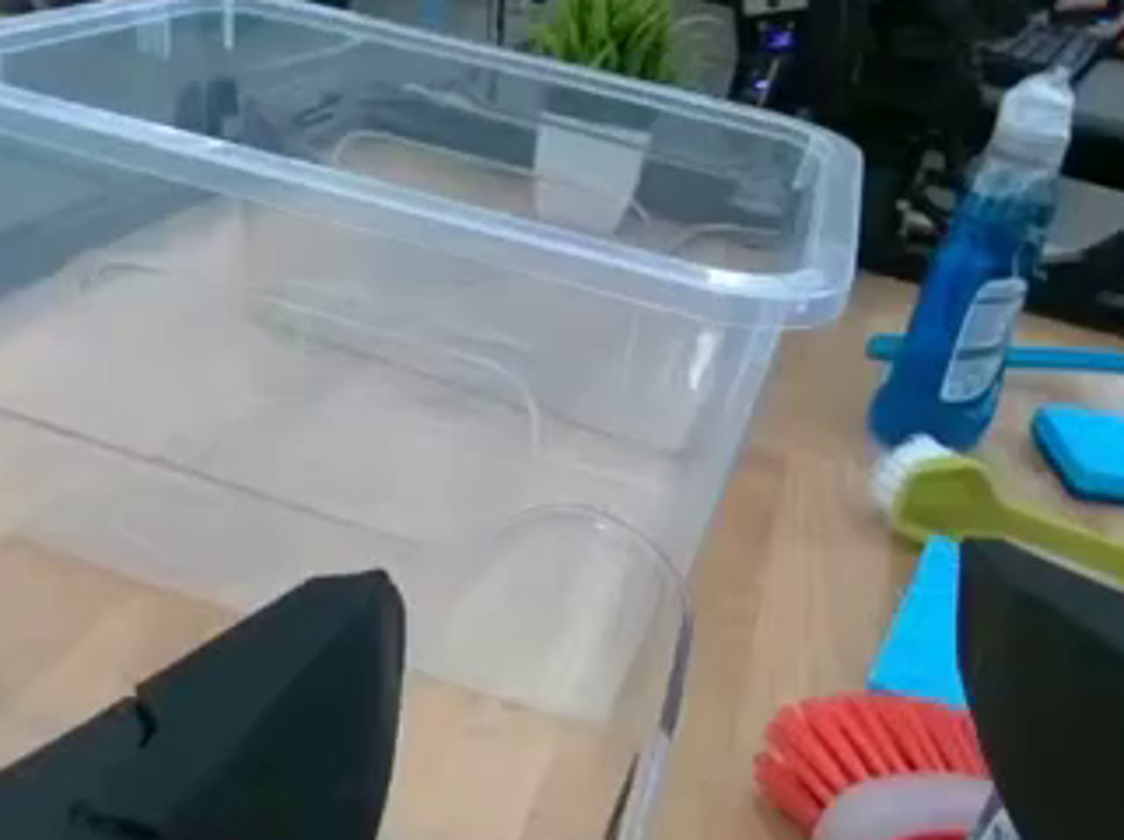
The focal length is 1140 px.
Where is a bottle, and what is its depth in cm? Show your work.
Location: (933, 404)
Opposite edges: (939, 246), (1023, 282)
Apparent span = √((1023 - 939)² + (282 - 246)²) = 91 px
Actual span ≈ 3.8 cm
Depth = focal length × actual span / apparent span = 1140 × 3.8 / 91 = 47.6 cm
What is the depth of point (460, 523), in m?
0.303
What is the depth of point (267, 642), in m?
0.085
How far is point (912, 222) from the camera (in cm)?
75.9
